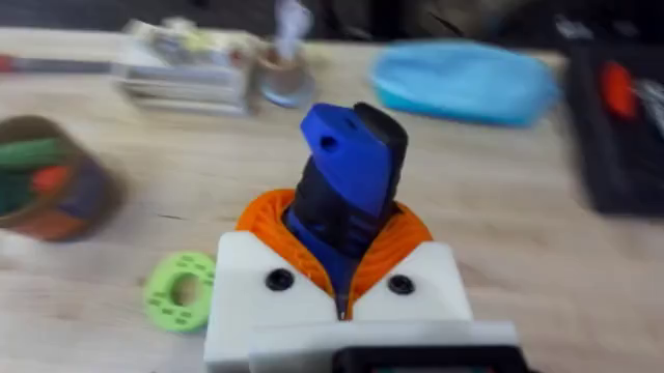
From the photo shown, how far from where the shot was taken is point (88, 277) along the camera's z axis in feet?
1.49

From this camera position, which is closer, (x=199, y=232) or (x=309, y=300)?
(x=309, y=300)

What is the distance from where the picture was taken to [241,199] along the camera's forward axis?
1.625ft

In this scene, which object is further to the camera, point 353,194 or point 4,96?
point 4,96

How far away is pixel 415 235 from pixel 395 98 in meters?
0.40

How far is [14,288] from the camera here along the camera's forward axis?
45.2 centimetres

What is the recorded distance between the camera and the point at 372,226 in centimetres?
16.8

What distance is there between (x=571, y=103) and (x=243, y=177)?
0.46 metres

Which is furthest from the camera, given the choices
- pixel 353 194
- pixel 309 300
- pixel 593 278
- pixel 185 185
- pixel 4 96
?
pixel 4 96

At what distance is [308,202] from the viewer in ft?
0.55

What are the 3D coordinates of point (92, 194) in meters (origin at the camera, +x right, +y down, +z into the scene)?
(-0.293, 0.016, 0.455)

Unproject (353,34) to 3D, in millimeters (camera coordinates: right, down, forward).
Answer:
(76, -668, 1728)

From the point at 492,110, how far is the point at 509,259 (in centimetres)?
19.6

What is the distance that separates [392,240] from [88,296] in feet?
1.43

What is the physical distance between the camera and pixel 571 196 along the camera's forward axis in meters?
0.48

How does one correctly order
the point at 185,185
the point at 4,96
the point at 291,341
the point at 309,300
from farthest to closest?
the point at 4,96
the point at 185,185
the point at 309,300
the point at 291,341

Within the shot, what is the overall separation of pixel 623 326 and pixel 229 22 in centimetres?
205.9

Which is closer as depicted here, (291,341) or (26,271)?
(291,341)

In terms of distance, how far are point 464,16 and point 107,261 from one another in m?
1.83

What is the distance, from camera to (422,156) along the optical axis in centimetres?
51.7

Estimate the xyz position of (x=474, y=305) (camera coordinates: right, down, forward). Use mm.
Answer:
(155, 140, 425)

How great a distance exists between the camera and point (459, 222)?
0.47 metres

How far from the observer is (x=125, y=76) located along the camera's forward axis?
21.04 inches
